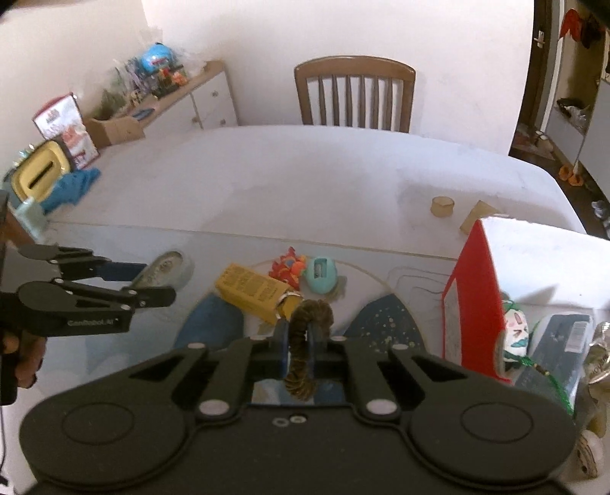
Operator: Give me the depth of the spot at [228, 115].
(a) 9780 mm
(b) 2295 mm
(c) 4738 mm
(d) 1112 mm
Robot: (d) 1112 mm
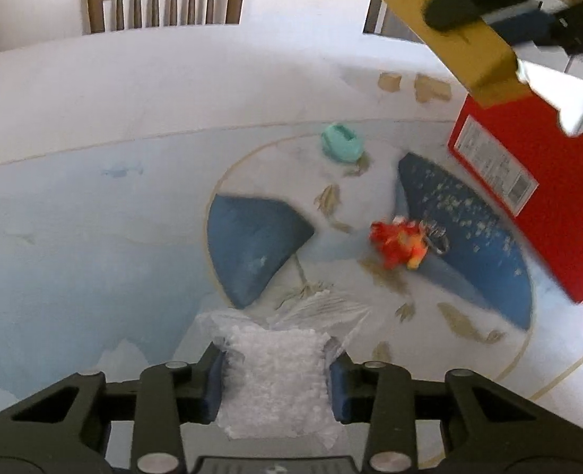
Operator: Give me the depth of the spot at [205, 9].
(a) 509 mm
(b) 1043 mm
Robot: (b) 1043 mm
